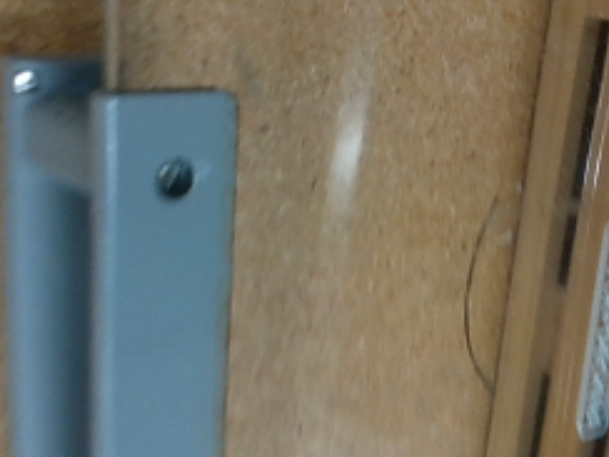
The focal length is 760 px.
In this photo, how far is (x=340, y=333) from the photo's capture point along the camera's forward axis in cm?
23.8

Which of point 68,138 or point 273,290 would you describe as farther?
point 273,290

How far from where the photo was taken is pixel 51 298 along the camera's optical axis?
160mm

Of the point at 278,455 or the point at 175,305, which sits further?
the point at 278,455

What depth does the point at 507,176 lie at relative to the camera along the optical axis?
0.260 m

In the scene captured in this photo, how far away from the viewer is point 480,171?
252 millimetres

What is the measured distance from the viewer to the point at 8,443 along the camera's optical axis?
0.567 ft

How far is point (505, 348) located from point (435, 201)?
0.071 meters

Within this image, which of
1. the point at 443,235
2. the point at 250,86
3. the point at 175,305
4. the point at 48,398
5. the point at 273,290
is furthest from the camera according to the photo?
the point at 443,235

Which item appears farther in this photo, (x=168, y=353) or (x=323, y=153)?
(x=323, y=153)

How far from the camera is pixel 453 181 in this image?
9.71 inches

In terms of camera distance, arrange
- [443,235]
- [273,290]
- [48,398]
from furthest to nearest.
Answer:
1. [443,235]
2. [273,290]
3. [48,398]

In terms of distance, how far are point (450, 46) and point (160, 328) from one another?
14.2 cm

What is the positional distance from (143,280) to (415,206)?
0.435ft

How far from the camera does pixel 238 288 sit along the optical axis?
0.213 meters

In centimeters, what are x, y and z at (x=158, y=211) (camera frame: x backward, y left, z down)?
(-12.2, 2.3, -0.3)

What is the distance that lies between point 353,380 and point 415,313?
3.0 centimetres

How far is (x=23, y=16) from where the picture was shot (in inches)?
6.47

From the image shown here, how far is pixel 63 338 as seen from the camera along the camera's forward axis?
0.536ft

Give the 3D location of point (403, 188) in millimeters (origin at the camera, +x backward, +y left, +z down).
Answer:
(-236, -31, -12)

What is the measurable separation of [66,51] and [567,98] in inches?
6.20

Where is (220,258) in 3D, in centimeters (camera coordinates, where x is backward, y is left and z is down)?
(-13.1, 1.4, 0.5)

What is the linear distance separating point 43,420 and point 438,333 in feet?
0.456
